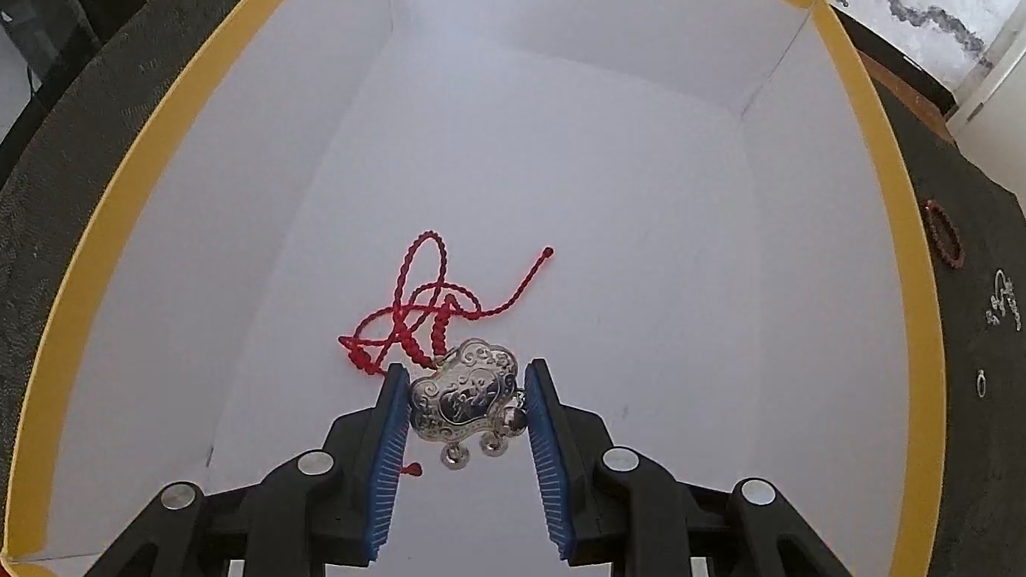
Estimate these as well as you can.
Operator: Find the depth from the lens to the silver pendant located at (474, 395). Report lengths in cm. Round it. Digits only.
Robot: 12
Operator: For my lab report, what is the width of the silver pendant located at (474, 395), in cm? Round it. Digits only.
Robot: 3
